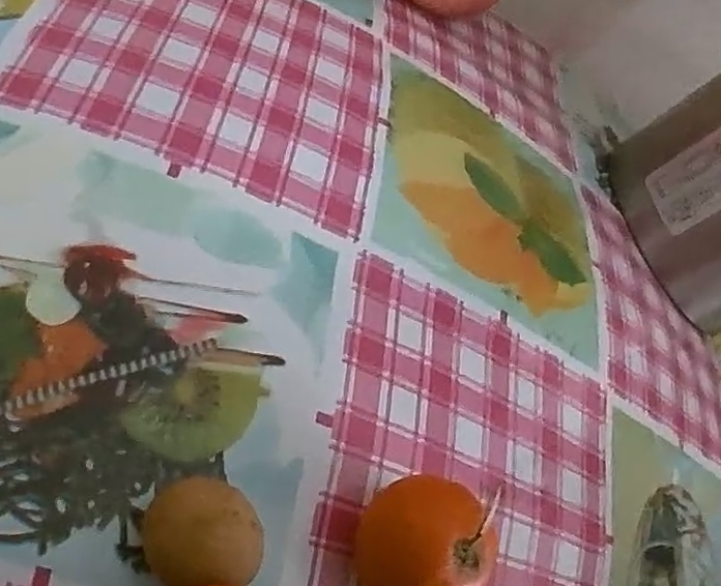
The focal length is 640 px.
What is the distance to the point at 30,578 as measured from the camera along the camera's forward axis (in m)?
0.109

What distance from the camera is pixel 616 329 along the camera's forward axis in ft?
0.891

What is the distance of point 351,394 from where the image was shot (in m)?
0.176

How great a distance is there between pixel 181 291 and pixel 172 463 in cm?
4.6

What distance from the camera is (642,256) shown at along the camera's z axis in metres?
0.333

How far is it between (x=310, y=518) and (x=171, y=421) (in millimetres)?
43

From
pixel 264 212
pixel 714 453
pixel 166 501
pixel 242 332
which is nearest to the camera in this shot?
pixel 166 501

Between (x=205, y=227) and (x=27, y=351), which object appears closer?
(x=27, y=351)

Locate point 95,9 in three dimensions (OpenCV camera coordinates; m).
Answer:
(-0.083, -0.105, 0.196)

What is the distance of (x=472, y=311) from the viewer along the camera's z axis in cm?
22.0

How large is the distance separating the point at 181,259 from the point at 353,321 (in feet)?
0.175

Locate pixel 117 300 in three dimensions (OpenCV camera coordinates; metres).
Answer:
(-0.060, 0.001, 0.151)

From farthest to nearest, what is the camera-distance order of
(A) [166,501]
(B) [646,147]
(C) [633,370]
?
1. (B) [646,147]
2. (C) [633,370]
3. (A) [166,501]

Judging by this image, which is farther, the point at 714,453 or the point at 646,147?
the point at 646,147

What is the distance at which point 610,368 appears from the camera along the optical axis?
256 millimetres

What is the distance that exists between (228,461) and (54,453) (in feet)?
0.139

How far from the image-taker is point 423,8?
0.322 m

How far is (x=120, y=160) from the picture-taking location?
0.171 m

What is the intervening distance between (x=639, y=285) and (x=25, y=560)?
298mm

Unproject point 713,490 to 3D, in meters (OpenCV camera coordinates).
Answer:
(0.184, 0.082, 0.278)

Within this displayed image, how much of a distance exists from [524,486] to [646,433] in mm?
92

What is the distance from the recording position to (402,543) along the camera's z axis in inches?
5.34

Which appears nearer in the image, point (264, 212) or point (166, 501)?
point (166, 501)
